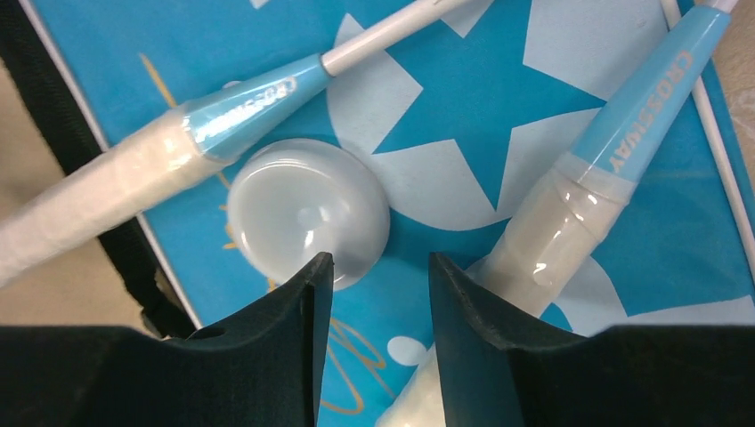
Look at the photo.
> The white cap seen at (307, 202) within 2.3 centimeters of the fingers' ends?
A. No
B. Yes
A
